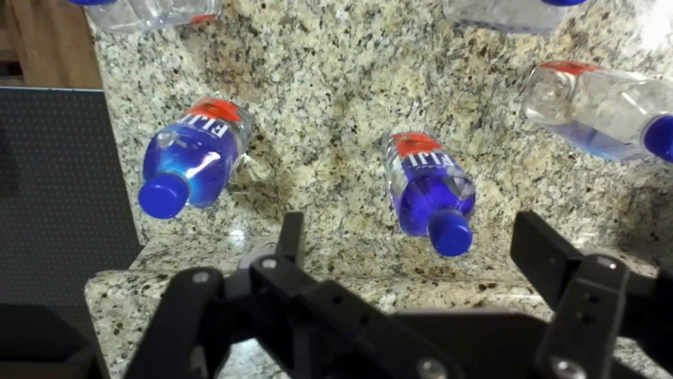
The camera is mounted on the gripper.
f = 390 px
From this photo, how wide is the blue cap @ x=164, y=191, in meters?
0.029 m
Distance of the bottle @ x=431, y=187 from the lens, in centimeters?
31.3 cm from the camera.
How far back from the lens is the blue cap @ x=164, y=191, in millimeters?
The camera is 264 mm from the blue cap @ x=164, y=191.
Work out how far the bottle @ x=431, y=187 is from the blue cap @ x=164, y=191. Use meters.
It comes to 0.200 m.
